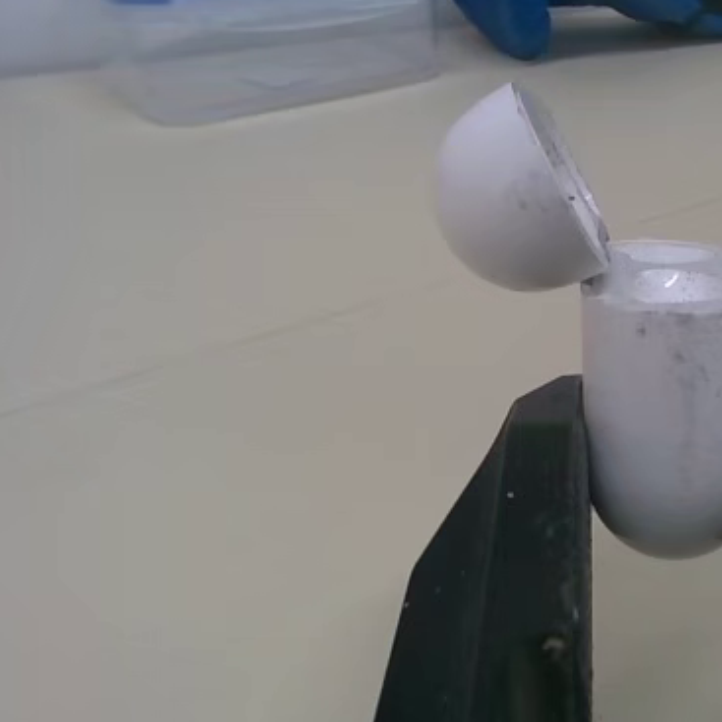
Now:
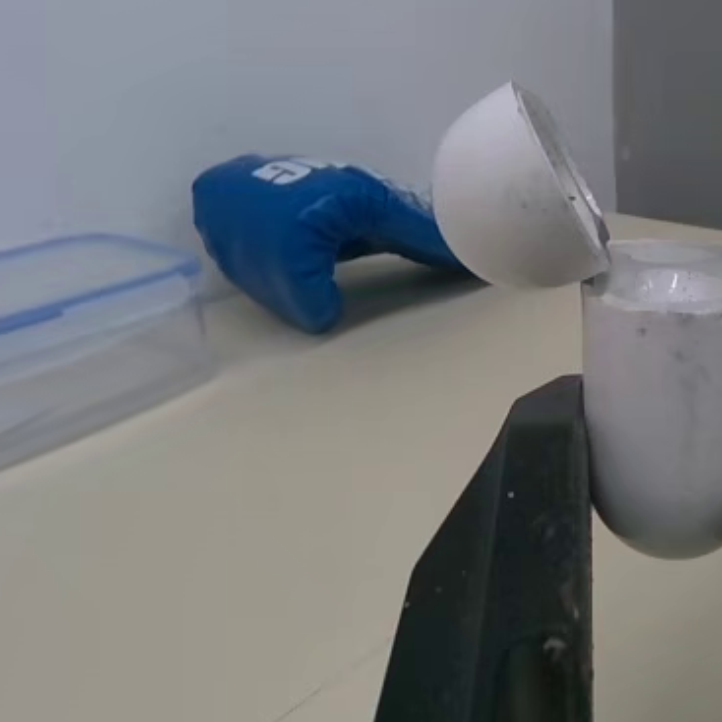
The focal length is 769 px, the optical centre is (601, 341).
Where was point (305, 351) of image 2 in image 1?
[515, 70]
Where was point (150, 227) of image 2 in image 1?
out of view
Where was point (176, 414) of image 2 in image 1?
[402, 105]
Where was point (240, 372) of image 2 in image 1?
[458, 81]
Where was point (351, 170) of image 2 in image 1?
out of view
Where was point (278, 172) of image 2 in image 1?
out of view
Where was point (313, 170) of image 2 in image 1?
out of view
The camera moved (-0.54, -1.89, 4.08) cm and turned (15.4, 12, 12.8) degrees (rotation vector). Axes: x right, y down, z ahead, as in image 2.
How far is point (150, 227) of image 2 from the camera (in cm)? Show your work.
Same point in image 1: out of view, so can't triangulate
Depth ≈ 55.7 cm
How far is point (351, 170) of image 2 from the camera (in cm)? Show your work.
Same point in image 1: out of view, so can't triangulate
Depth ≈ 50.2 cm
